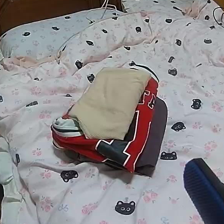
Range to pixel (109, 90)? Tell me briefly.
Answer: Looking through the camera, pixel (109, 90) is about 44.3 cm away.
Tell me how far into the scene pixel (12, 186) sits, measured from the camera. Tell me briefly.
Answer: Pixel (12, 186) is at a depth of 46.2 cm.
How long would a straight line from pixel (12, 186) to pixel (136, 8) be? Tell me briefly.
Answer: A straight line from pixel (12, 186) to pixel (136, 8) would be 112.7 cm long.
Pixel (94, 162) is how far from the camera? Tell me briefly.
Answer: The range from the camera to pixel (94, 162) is 41.7 cm.
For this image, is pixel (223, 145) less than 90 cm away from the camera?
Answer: Yes.
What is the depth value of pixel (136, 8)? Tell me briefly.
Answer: From where the picture was taken, pixel (136, 8) is about 123.2 cm away.
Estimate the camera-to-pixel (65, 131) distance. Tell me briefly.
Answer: In camera coordinates, pixel (65, 131) has a depth of 40.1 cm.
